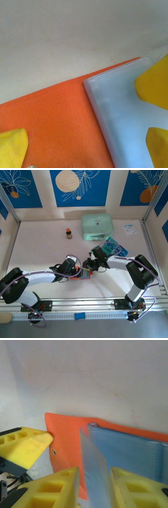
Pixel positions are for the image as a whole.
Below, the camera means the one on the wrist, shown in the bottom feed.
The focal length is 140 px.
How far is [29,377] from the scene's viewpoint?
200 mm

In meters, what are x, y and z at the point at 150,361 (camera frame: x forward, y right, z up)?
(0.075, 0.038, 0.035)

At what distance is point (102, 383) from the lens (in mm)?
106

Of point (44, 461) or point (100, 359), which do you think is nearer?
point (100, 359)

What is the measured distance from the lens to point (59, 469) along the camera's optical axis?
200 mm

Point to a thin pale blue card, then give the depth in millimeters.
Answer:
(95, 462), 133 millimeters

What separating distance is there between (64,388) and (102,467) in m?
0.088

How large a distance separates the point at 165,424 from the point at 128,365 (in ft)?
0.143

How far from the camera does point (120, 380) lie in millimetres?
93

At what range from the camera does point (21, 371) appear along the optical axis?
21.7 centimetres

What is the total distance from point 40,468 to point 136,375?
11.39 inches

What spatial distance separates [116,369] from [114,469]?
0.066 meters

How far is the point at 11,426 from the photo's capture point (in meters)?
0.390

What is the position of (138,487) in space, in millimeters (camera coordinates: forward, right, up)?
(71, 29, -34)

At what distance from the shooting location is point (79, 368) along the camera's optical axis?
0.393ft

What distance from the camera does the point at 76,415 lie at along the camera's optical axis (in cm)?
14.4

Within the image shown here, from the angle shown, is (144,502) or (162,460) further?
(162,460)
